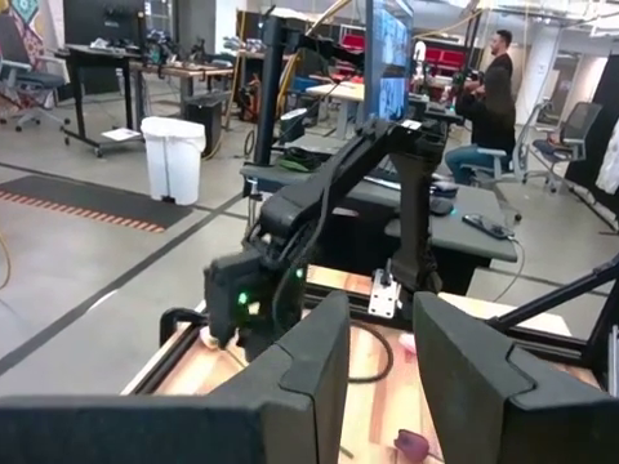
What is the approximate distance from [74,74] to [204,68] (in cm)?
131.5

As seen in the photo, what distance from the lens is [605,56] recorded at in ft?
14.910

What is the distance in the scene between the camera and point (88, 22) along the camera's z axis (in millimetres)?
3879

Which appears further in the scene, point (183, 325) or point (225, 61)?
point (225, 61)

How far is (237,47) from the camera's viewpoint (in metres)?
5.259

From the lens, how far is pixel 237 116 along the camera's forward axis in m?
5.827

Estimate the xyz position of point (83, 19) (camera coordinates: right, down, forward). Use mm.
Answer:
(-1985, -1871, 3852)

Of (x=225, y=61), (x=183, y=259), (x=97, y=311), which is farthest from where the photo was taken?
(x=225, y=61)

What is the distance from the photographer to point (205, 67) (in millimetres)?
4900

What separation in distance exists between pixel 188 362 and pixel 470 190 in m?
1.203

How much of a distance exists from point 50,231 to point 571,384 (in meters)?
3.189

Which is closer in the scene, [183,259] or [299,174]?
[299,174]

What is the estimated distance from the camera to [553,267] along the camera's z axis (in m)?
3.102

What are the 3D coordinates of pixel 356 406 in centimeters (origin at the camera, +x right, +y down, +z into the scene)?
(7.3, 26.8, 63.2)

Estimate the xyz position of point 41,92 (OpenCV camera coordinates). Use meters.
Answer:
(-3.003, -1.578, 4.962)

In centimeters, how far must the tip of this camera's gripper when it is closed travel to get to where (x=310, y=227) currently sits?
40.3

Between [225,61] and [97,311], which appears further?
[225,61]

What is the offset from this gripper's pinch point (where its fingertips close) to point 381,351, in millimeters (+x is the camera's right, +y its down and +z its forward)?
(113, 199, 648)

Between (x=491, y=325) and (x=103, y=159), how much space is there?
4.108 metres

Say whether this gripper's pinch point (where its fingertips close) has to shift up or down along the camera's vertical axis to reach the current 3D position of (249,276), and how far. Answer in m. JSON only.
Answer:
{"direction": "down", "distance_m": 0.031}

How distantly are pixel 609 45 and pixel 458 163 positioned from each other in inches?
114.52

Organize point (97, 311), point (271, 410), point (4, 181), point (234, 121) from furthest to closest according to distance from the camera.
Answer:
point (234, 121) > point (4, 181) > point (97, 311) > point (271, 410)

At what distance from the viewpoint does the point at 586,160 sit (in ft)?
15.657

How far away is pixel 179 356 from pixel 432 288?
457 millimetres

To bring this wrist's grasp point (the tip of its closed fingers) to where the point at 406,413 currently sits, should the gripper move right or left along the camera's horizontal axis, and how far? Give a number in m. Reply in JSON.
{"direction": "right", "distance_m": 0.131}

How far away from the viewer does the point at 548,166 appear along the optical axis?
515.2 cm

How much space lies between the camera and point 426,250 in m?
0.733
